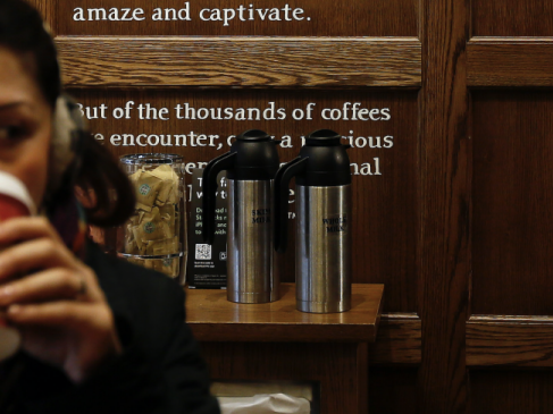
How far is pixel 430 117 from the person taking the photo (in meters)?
2.58

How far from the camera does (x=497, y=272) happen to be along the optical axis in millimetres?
2615

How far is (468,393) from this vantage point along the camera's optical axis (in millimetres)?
2622

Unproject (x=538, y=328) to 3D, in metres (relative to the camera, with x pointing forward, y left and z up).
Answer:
(2.59, -0.65, -0.30)

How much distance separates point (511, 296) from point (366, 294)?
397 millimetres

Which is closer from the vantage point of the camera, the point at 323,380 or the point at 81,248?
the point at 81,248

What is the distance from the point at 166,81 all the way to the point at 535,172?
955mm

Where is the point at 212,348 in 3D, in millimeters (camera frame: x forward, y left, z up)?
(2242, 140, -311)

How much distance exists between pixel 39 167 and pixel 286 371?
4.34ft

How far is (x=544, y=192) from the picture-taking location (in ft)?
8.52

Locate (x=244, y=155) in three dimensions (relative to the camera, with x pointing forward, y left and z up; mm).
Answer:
(2340, 73, 117)

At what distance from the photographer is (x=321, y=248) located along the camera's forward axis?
232cm

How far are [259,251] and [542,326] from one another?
76 centimetres

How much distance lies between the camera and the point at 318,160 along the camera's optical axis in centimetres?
230

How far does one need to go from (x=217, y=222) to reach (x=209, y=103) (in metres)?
0.31

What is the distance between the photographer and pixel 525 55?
255 centimetres

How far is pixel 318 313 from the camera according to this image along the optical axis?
2303mm

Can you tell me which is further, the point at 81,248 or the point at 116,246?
the point at 116,246

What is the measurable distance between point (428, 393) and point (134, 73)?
111 centimetres

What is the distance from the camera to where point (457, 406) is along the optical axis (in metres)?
2.62
